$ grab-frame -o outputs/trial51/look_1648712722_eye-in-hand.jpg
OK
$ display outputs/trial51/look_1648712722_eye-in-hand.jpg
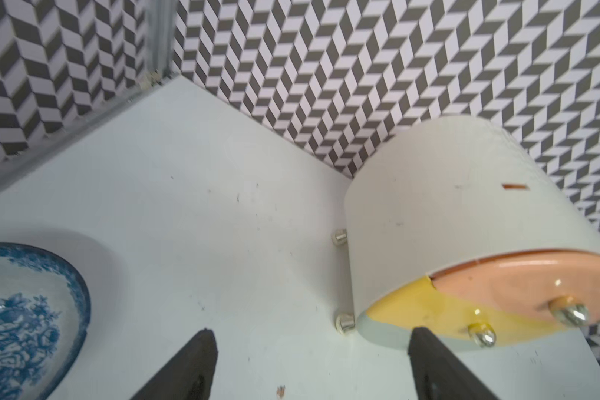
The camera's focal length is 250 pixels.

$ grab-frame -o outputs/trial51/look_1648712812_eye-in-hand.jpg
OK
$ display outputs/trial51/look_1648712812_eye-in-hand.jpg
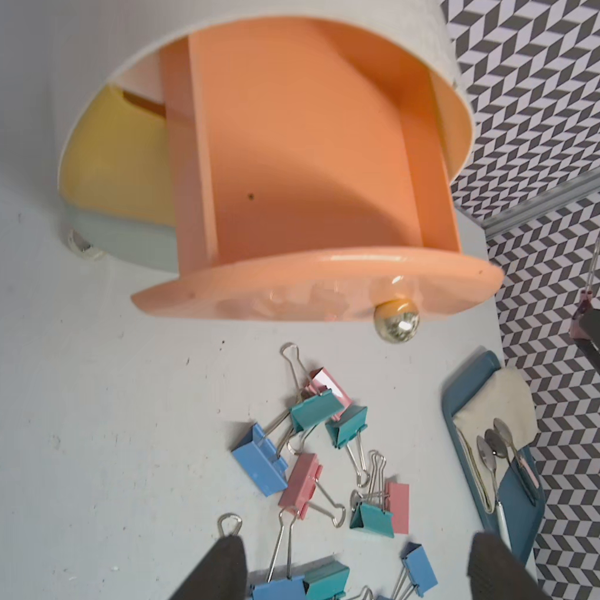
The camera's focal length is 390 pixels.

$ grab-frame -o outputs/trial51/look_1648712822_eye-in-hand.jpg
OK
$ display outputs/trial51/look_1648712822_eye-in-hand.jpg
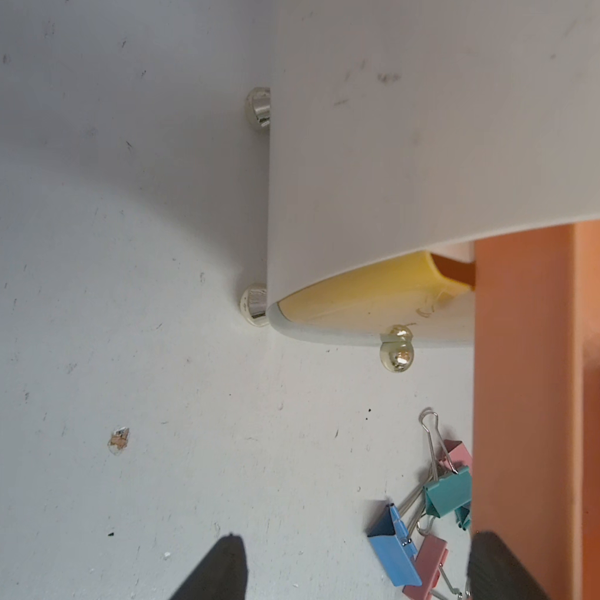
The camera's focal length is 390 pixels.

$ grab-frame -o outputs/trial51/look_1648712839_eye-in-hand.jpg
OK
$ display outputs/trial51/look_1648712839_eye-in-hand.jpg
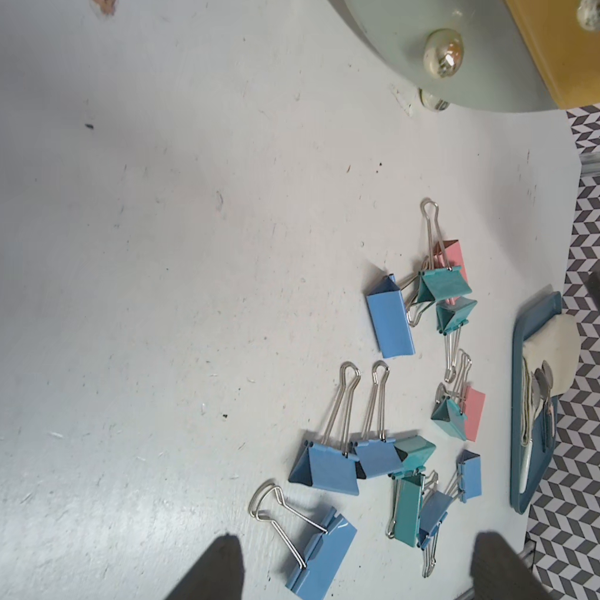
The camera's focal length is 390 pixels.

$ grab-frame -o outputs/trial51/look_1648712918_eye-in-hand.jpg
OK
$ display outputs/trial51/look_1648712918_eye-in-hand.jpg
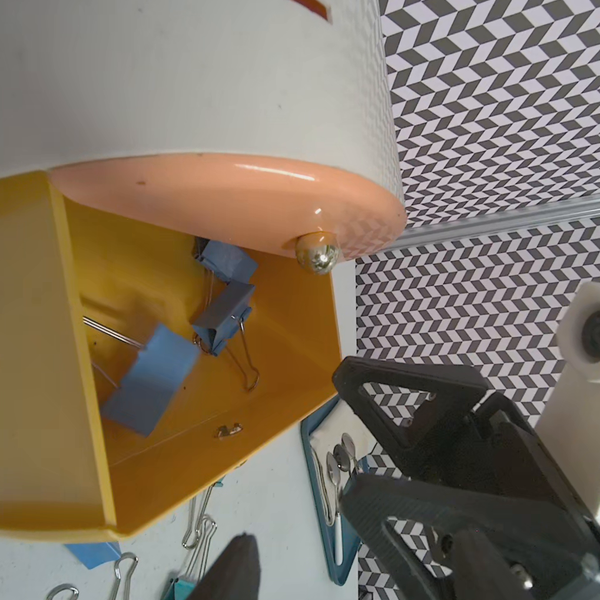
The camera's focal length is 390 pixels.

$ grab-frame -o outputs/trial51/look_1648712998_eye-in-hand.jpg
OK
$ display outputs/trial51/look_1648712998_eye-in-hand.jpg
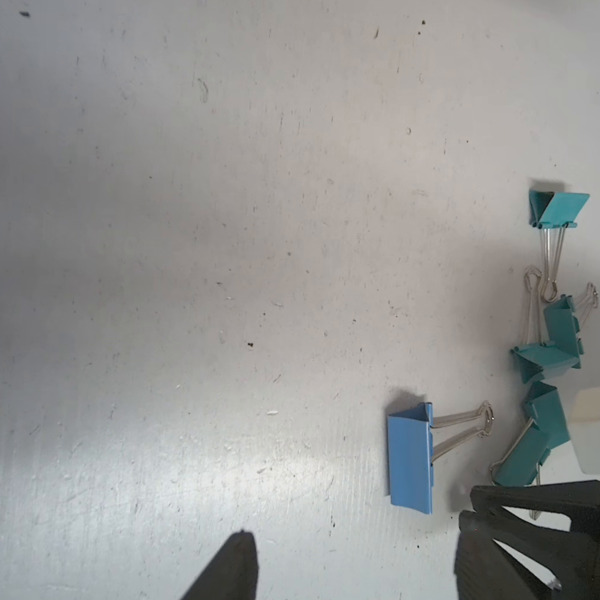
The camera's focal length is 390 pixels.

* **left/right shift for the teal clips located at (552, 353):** 165mm right
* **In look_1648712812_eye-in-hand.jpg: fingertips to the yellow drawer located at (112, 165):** 107mm left, 64mm up and 136mm forward
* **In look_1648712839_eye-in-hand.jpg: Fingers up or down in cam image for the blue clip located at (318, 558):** down
